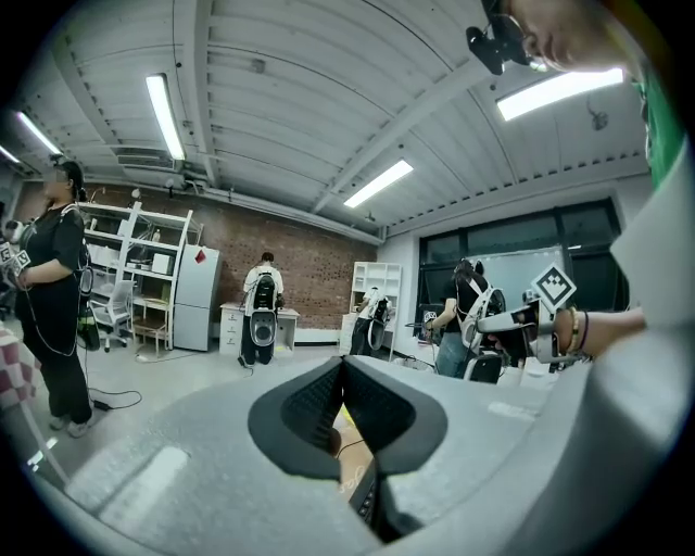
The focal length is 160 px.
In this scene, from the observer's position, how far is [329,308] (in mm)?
3472

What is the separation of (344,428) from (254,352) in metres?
2.12

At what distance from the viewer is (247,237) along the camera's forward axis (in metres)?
2.72

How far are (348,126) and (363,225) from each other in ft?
8.41

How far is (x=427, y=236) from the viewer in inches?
130.77

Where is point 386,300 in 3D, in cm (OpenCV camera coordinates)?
(71.1, 42.2, 267.0)

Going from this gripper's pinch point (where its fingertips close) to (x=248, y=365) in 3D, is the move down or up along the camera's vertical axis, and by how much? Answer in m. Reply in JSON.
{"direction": "down", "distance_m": 1.163}

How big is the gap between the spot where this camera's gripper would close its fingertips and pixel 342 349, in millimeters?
3170

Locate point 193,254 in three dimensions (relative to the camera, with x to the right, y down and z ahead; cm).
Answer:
(-207.8, -28.3, 181.6)

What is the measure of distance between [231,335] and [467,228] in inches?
173.05

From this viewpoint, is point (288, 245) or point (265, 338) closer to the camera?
point (265, 338)

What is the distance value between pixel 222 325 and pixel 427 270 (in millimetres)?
3825

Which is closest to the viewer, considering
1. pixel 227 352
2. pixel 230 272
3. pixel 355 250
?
pixel 227 352

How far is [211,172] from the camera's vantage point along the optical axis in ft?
6.20

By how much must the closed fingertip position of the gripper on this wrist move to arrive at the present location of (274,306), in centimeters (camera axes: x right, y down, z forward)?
(-91.5, 36.5, 193.7)

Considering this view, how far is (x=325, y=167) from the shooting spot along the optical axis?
212.2 cm

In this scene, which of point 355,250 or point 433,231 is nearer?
point 433,231

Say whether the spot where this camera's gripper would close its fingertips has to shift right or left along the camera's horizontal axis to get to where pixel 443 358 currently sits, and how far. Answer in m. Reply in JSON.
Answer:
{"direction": "right", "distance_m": 0.709}

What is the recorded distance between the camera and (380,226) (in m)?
3.86

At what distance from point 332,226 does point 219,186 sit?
2317 millimetres

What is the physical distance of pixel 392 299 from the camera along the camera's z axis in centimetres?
320.3

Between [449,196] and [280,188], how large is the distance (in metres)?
2.92

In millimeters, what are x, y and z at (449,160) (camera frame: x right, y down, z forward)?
(1331, -1449, 1611)

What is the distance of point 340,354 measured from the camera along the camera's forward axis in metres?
2.89

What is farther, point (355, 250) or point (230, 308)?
point (355, 250)

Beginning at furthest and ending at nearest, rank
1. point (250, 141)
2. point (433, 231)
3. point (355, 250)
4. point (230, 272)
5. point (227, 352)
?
point (355, 250), point (433, 231), point (230, 272), point (227, 352), point (250, 141)

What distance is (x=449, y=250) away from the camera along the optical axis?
9.579 ft
